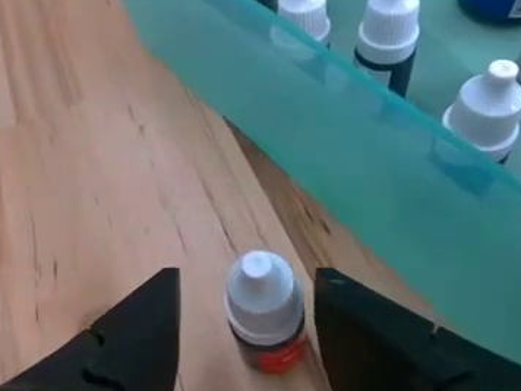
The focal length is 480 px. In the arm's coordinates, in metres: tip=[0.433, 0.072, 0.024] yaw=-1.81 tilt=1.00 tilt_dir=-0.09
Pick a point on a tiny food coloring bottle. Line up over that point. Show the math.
Tiny food coloring bottle: at (261, 312)
Spot straight below the gripper: (253, 287)
Error right in the picture ≈ 0.001 m
Error up in the picture ≈ -0.010 m
Picture right, in the arm's axes = (cos(yaw), sin(yaw)) = (cos(-1.81), sin(-1.81)) = (-0.237, -0.972)
Picture up, in the arm's axes = (-sin(yaw), cos(yaw)) = (0.972, -0.237)
Move = error right × picture right + error up × picture up = 0.001 × (-0.237, -0.972) + (-0.010) × (0.972, -0.237) = (-0.010, 0.001) m
New position = tip + move = (0.433, 0.072) + (-0.010, 0.001) = (0.423, 0.073) m
Distance to move = √((-0.010)² + 0.001²) = 0.010 m
Lined up to begin with (within 0.02 m)? 0.010 < 0.02, so yes
